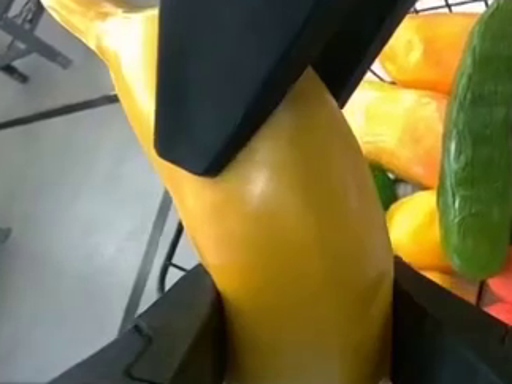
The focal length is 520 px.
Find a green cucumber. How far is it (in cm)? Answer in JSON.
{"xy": [477, 146], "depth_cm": 27.2}
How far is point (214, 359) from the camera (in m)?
0.083
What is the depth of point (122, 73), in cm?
9.7
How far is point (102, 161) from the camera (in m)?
2.560
